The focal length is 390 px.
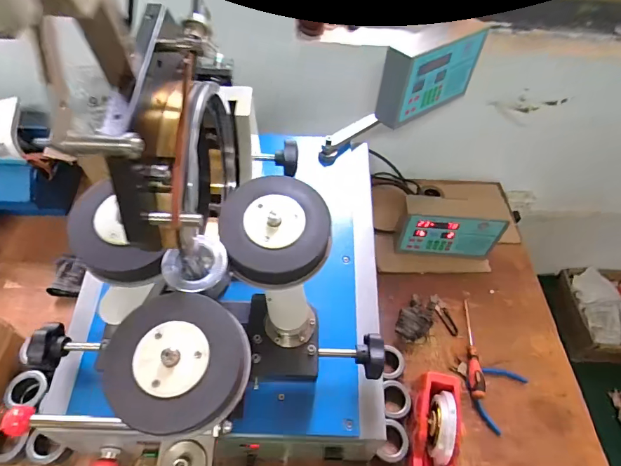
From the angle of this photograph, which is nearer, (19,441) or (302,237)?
(302,237)

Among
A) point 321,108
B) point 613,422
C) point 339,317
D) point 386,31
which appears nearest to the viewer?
point 339,317

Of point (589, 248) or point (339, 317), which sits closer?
point (339, 317)

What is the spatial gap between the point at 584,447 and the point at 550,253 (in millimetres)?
990

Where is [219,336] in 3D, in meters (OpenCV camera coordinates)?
(-0.091, 0.104, 0.392)

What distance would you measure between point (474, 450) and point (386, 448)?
16.6 cm

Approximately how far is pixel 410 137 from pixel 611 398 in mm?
1147

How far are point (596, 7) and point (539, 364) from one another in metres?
0.74

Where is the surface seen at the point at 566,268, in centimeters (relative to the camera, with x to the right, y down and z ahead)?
(99.0, 13.7, 150.8)

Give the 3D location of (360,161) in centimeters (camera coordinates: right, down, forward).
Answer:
(10.1, -14.7, 79.5)

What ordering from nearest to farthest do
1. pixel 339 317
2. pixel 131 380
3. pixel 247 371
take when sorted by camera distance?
pixel 131 380 → pixel 247 371 → pixel 339 317

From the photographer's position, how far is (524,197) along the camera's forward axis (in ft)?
3.71

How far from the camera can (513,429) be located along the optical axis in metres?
0.72

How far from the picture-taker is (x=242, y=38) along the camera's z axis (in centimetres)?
81.0

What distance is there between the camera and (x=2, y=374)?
2.340 feet

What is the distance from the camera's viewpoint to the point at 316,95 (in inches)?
35.46

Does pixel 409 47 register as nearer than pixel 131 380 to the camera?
No

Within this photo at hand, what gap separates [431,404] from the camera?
0.68 m

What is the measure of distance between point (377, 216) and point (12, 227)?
0.88 m

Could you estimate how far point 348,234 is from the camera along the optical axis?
705 millimetres

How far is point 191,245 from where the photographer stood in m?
0.41

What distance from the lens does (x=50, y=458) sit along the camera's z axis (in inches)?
26.28

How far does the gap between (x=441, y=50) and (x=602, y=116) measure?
0.69 meters
